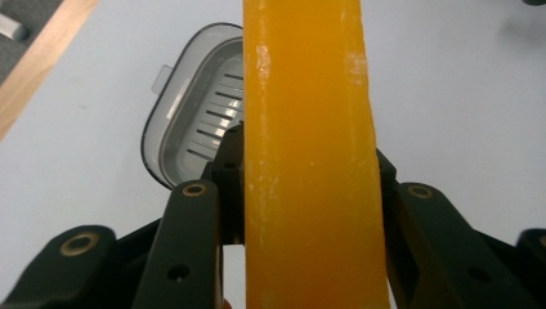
What depth would a depth sensor at the camera report for the point at (383, 90)? In cm, please.
Answer:
23.5
What depth would a depth sensor at the camera report for the point at (1, 206)? In cm, please.
Answer:
24.2
What depth would a depth sensor at the camera report for the point at (480, 108)? In cm, please.
Answer:
22.6
What depth would a depth sensor at the camera report for the point at (59, 40)? In cm, please.
Answer:
30.1
What depth would a depth sensor at the camera report for the point at (160, 59)? In cm, please.
Answer:
26.2
What depth would a depth sensor at the camera report for the point at (368, 192)? In cm, please.
Answer:
7.2
